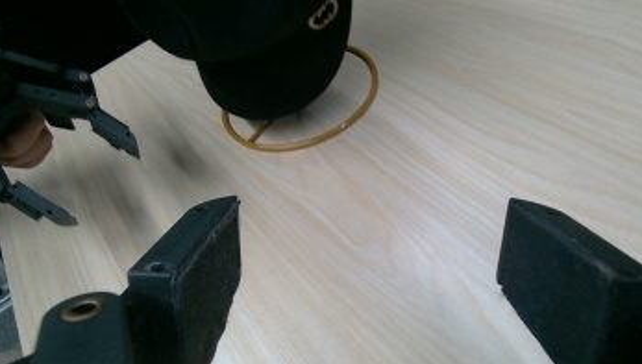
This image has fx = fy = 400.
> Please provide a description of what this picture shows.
A black cap-like item with a small emblem rests by a yellowish ring on a light wood-grain table, with dark gripper jaws in the foreground and a hand beside another dark gripper-like device at the left.
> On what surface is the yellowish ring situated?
On a light wood-grain tabletop
> Which is at less depth: the surface at (343, 202) or the surface at (0, 213)?
That would be the surface at (343, 202).
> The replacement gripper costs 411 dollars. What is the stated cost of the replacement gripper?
The stated cost of the replacement gripper is 411 dollars.
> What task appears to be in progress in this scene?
Handling a black cap
